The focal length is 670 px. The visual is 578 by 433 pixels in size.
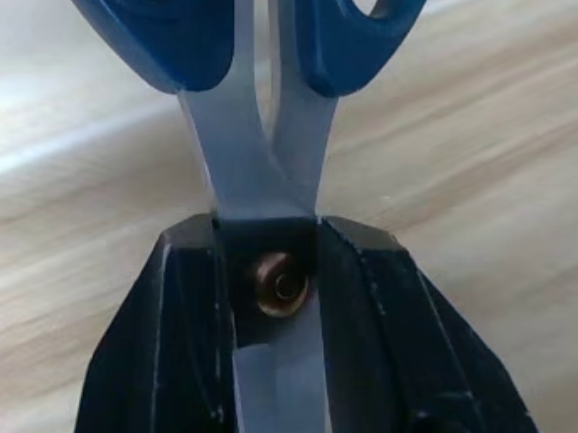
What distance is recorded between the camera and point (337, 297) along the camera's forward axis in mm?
93

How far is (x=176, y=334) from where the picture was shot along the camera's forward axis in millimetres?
72

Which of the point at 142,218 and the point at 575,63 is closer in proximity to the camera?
the point at 142,218

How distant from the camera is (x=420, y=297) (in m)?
0.081

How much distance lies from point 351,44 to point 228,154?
0.96 inches

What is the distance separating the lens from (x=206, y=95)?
91 millimetres

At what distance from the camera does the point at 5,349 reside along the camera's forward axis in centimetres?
15.1

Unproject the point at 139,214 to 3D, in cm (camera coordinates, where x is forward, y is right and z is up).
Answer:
(16.5, -3.8, 0.0)

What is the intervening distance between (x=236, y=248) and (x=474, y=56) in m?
0.121

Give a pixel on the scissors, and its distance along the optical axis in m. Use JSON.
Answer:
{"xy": [267, 132], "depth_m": 0.103}

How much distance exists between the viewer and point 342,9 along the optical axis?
0.315ft

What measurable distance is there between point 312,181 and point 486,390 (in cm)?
4.2

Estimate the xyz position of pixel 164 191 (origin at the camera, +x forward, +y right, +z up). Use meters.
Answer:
(0.167, -0.032, 0.006)

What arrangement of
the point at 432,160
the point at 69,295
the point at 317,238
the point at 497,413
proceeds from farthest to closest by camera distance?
the point at 432,160 > the point at 69,295 > the point at 317,238 > the point at 497,413

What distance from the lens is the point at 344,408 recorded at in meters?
0.087

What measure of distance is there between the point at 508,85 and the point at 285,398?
0.121m

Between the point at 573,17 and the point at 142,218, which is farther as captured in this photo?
the point at 573,17

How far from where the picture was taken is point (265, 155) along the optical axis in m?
0.097
